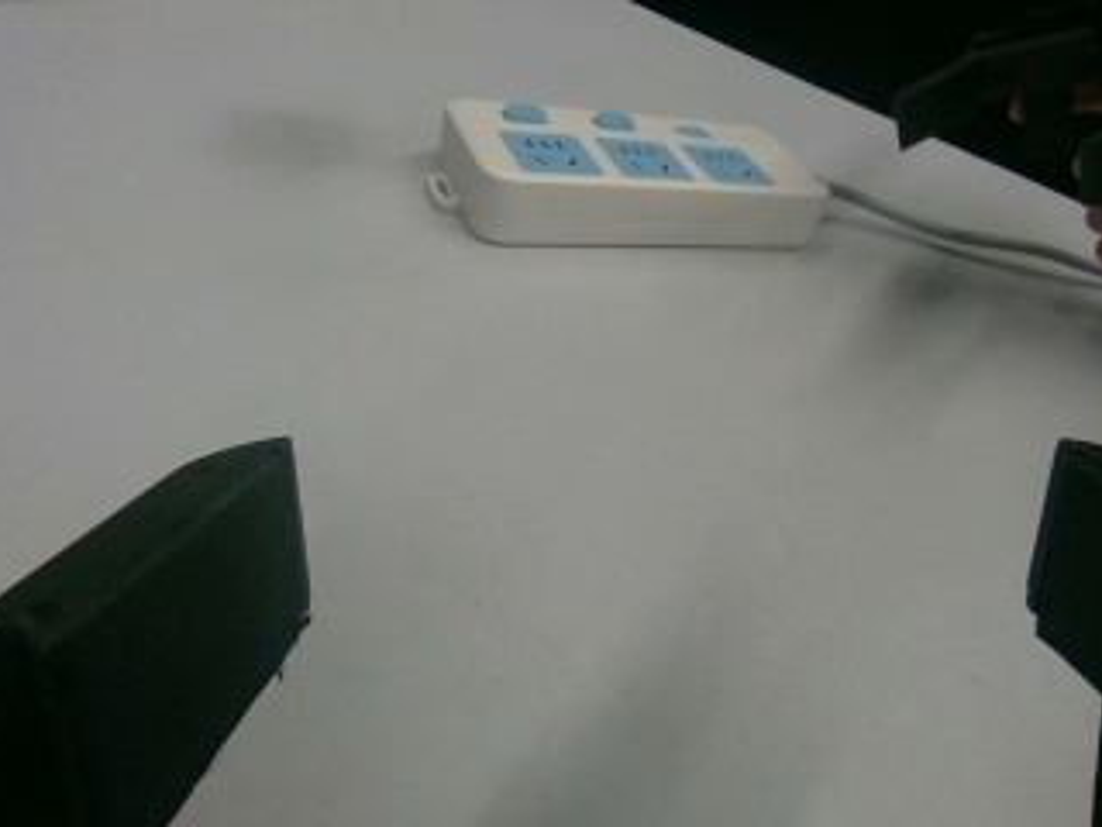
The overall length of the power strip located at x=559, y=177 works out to 7 inches.
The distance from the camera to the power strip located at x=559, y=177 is 11 inches.
